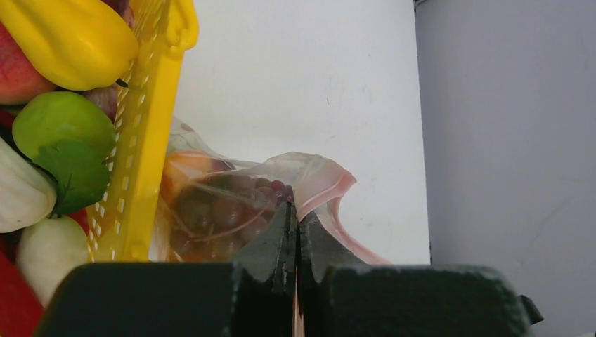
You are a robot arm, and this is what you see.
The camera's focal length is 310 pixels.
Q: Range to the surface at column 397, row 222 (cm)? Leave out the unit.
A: 68.1
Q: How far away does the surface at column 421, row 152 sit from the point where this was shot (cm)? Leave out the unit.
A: 73.9
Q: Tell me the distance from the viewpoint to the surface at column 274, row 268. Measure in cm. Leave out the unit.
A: 7.1
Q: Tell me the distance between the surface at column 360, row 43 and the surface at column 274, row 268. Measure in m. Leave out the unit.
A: 0.653
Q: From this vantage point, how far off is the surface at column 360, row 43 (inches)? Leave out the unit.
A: 24.9
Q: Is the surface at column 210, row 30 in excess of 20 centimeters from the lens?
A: Yes
